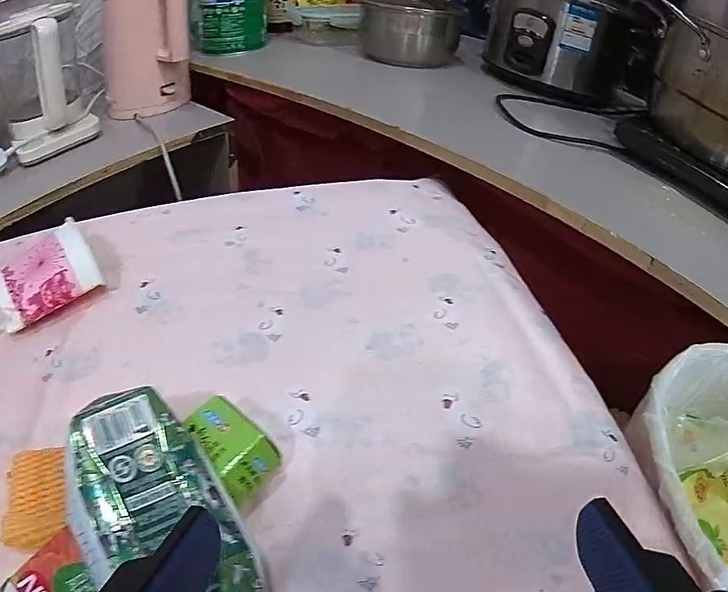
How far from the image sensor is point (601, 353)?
1.865ft

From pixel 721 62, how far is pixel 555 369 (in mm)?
441

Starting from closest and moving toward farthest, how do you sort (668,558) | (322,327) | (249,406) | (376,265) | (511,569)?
(668,558) < (511,569) < (249,406) < (322,327) < (376,265)

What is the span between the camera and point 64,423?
0.841ft

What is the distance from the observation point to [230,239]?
0.399 m

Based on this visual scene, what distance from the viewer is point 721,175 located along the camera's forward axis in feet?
1.572

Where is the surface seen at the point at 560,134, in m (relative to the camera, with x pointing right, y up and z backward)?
(0.248, 0.216, -0.580)

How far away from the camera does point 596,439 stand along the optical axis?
26.5 centimetres

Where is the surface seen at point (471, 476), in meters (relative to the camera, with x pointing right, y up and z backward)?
(0.057, -0.096, -0.248)

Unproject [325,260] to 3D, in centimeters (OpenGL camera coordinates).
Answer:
(-3.0, 2.8, -38.4)

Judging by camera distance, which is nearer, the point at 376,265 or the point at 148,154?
the point at 376,265

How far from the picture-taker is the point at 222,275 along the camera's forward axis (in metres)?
0.365

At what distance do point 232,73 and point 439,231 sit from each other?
0.486 meters

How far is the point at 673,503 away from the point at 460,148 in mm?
396

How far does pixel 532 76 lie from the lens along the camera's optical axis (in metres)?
0.687

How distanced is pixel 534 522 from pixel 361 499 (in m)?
0.092

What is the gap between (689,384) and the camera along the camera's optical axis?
1.104 feet

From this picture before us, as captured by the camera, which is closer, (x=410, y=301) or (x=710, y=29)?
(x=410, y=301)

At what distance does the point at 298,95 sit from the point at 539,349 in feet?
1.552

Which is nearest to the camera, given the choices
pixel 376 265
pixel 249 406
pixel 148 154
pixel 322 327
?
pixel 249 406

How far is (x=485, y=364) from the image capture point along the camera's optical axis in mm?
310

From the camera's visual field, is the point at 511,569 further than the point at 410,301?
No

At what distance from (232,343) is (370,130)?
375 millimetres
